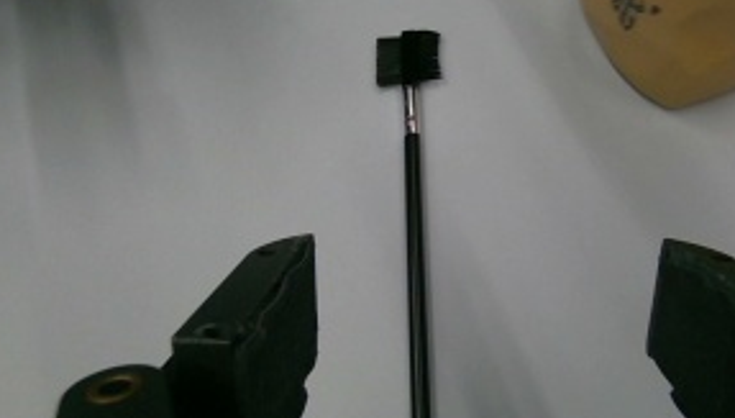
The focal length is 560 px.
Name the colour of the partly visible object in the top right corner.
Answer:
It is tan.
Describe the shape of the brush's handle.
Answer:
Long, thin and straight
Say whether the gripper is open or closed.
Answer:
The gripper is open.
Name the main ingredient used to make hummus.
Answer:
Chickpeas
What distance is the brush near (413, 270) from the camera at, in cm?
Answer:
18.2 centimeters
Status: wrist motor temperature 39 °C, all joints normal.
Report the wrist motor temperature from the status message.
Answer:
39 °C
